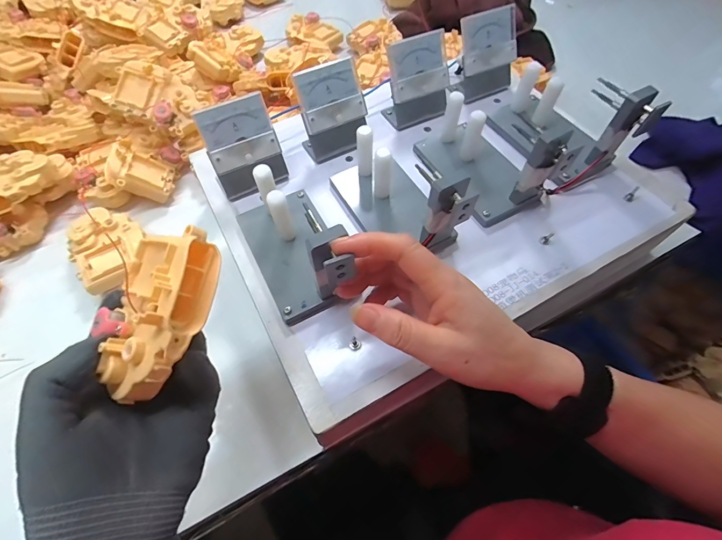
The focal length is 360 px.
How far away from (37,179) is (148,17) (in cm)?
32.7

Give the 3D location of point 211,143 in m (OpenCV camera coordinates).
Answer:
(-0.135, -0.114, 0.326)

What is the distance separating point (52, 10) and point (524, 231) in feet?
2.494

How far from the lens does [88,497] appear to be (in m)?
0.170

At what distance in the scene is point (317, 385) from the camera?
270 mm

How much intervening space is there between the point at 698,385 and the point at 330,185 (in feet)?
3.040

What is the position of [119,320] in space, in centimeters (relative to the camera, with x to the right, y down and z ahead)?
(-14.2, 2.9, 21.3)

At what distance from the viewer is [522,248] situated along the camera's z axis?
0.330 metres

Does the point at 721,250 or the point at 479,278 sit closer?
the point at 479,278

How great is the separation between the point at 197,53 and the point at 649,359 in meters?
1.044

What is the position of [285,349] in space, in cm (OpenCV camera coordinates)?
(-5.9, 6.2, 28.2)

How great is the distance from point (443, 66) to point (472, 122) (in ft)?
0.312

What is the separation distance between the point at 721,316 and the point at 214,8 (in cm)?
128.8

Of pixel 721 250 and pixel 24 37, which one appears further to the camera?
pixel 721 250

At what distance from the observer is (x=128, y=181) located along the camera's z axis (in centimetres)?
40.8

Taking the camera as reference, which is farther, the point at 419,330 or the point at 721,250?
the point at 721,250

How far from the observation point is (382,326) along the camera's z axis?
0.224 m

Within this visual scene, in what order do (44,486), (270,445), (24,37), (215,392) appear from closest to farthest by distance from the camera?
(44,486) → (215,392) → (270,445) → (24,37)

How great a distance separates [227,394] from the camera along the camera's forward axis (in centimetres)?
33.0

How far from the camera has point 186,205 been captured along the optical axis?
1.454 ft

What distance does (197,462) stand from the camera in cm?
21.5

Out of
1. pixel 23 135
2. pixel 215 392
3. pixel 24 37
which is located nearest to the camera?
pixel 215 392

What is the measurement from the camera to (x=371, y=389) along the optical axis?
0.268 meters
